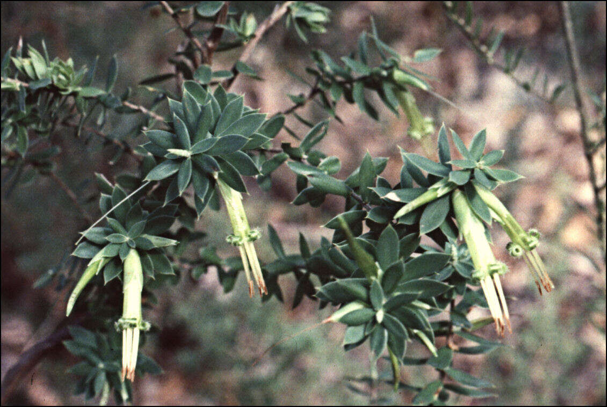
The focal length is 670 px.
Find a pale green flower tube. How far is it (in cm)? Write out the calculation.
Pixel: (482, 260)
Opposite edges: (457, 190), (510, 331)
Size in the image = sqrt((510 - 457)^2 + (331 - 190)^2) = 151 px
Actual size ≈ 3.3 cm
Distance = focal length * actual size / size in the image = 670 * 3.3 / 151 = 14.6 cm
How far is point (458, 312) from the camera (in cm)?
19.8
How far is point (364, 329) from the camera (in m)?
0.15
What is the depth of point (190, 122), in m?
0.16
